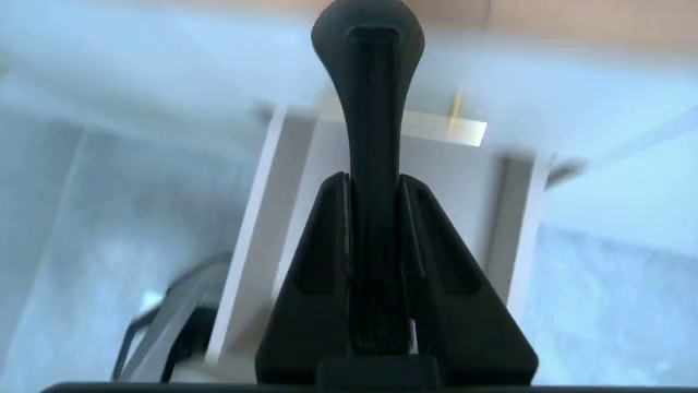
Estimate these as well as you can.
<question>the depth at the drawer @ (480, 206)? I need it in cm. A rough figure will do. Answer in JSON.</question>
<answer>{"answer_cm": 58}</answer>
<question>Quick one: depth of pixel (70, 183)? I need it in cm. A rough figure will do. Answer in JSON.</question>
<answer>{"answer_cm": 111}</answer>
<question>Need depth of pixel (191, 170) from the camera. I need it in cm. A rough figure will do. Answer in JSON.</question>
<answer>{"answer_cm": 108}</answer>
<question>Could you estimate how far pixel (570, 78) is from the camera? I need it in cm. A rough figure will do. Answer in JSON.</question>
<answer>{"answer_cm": 23}</answer>
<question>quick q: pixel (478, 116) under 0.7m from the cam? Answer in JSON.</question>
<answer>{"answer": true}</answer>
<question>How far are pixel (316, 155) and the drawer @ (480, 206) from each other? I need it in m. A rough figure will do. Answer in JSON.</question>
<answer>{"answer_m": 0.28}</answer>
